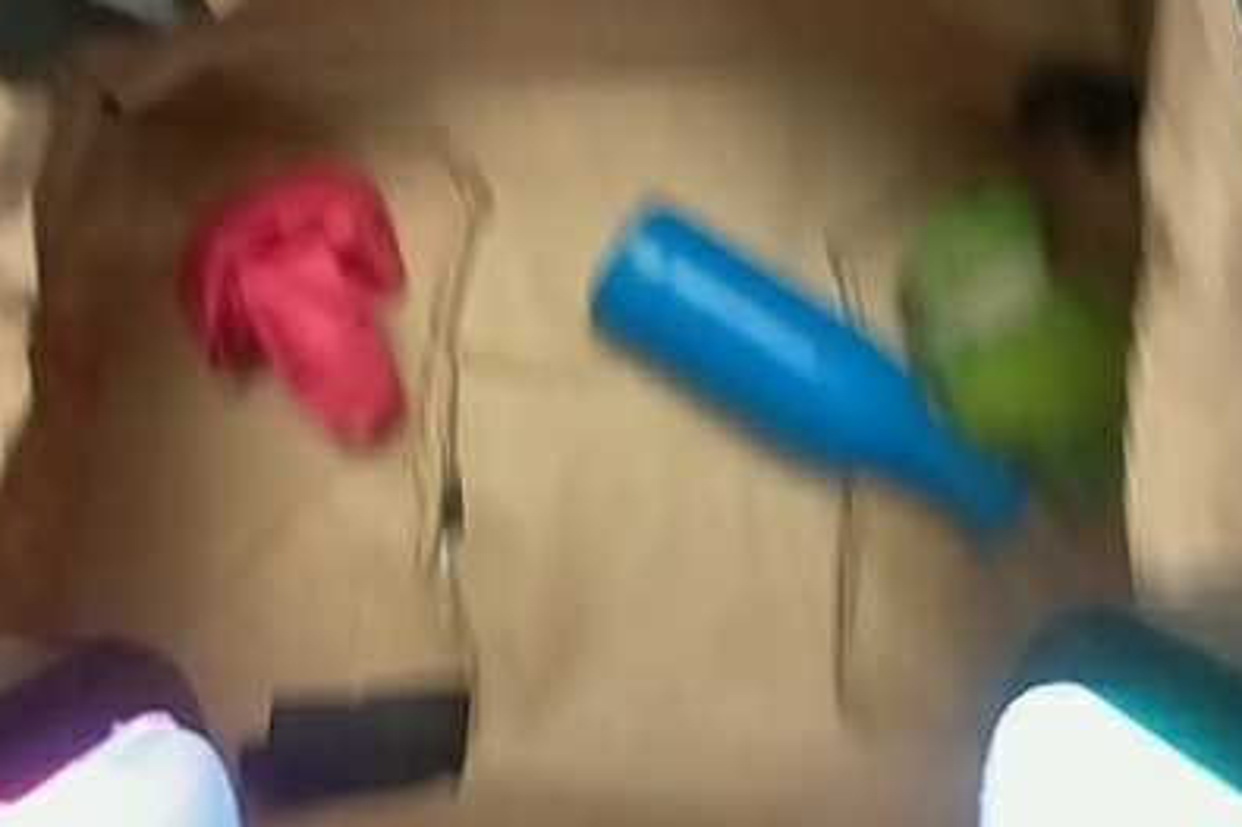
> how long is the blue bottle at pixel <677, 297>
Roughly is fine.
12 cm
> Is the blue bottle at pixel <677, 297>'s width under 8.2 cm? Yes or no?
Yes
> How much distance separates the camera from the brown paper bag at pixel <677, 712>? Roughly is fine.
26 cm
